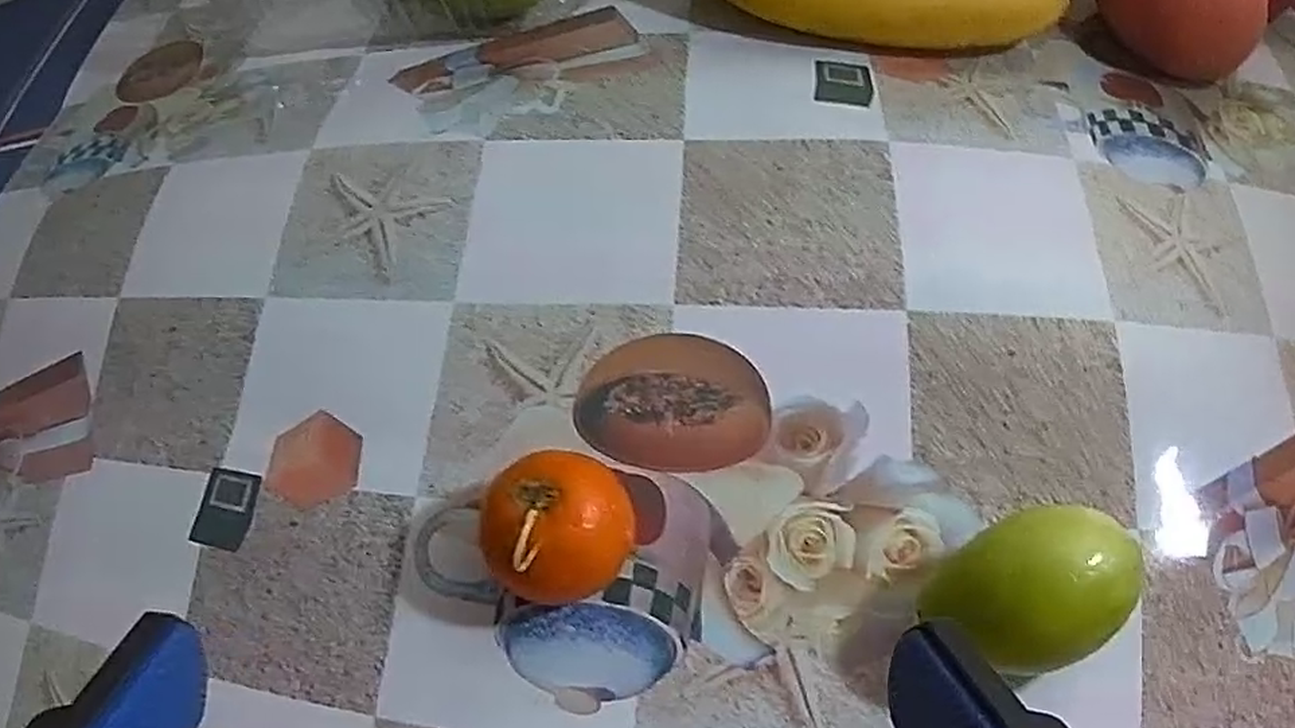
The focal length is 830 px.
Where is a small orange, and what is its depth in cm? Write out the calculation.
Location: (560, 525)
Endpoints: (480, 526), (635, 526)
Apparent size = 635 - 480 = 155 px
Real size ≈ 3.6 cm
Distance = focal length * real size / apparent size = 830 * 3.6 / 155 = 19.3 cm
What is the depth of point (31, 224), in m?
0.314
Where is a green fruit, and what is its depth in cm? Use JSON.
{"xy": [1045, 586], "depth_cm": 14.8}
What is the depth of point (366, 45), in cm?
32.2
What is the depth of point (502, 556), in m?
0.187
